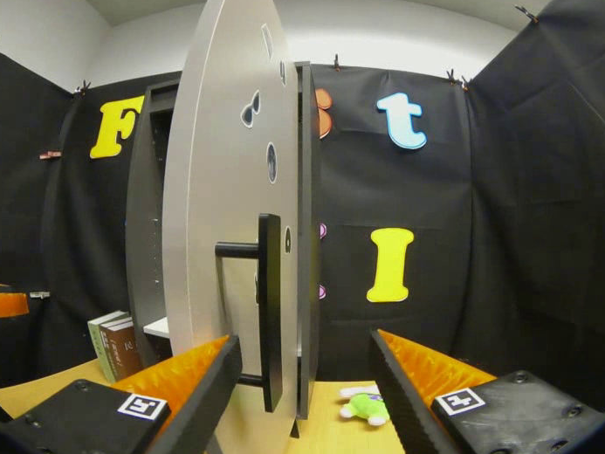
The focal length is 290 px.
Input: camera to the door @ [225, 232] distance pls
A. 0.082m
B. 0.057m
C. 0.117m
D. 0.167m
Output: D. 0.167m
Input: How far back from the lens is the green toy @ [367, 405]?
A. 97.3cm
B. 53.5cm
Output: B. 53.5cm
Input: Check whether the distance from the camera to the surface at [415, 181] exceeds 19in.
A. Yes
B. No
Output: A. Yes
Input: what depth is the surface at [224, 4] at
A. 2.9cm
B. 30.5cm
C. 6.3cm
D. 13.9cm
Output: D. 13.9cm
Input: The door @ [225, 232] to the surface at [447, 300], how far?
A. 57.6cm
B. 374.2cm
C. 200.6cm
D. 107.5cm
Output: D. 107.5cm
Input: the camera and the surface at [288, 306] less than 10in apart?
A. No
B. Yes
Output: A. No
